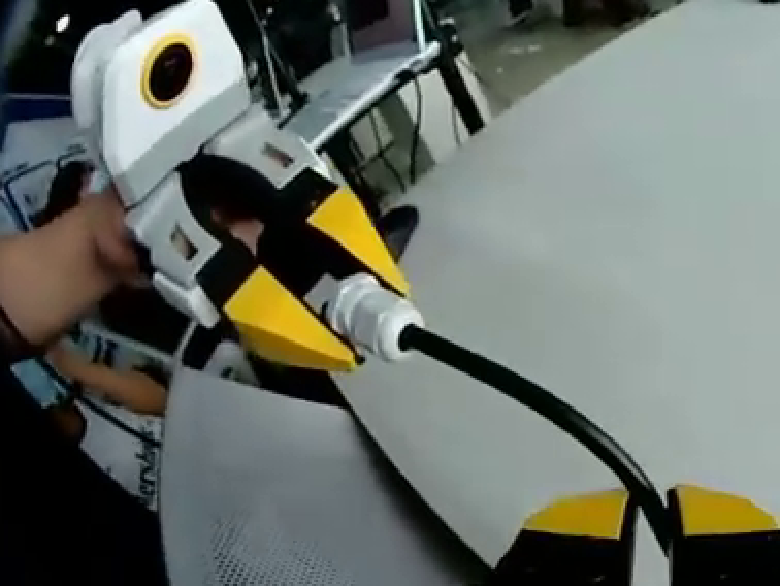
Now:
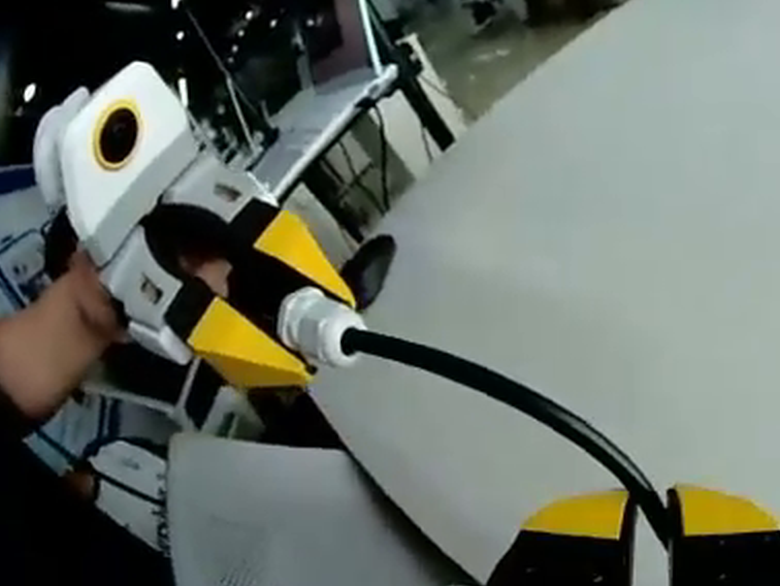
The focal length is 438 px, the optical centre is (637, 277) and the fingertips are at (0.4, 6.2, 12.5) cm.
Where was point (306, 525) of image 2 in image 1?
[305, 478]
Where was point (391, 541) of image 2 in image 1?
[389, 503]
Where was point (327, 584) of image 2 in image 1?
[323, 551]
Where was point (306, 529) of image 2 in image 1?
[305, 482]
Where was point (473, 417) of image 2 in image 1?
[483, 407]
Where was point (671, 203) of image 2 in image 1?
[692, 206]
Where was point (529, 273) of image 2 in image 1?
[550, 258]
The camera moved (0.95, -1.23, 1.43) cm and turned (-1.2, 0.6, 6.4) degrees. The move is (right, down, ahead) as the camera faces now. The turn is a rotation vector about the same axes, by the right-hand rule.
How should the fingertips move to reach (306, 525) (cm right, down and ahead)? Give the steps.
Same point in image 1: (305, 478)
Lens distortion: too large to triangulate
Depth by eye ≈ 19.9 cm
Right of the camera ≈ -22.9 cm
Down from the camera ≈ 17.1 cm
From the fingertips = (right, down, depth) - fingertips = (-22.9, 17.1, 19.9) - (0.4, 6.2, 12.5) = (-23.3, 10.9, 7.4) cm
Would the fingertips close on that exact spot? no
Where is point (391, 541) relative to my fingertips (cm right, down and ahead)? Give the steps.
Same point in image 1: (389, 503)
Lens distortion: too large to triangulate
Depth by eye ≈ 23.3 cm
Right of the camera ≈ -17.6 cm
Down from the camera ≈ 18.9 cm
From the fingertips = (right, down, depth) - fingertips = (-17.6, 18.9, 23.3) - (0.4, 6.2, 12.5) = (-18.0, 12.7, 10.8) cm
Would the fingertips close on that exact spot? no
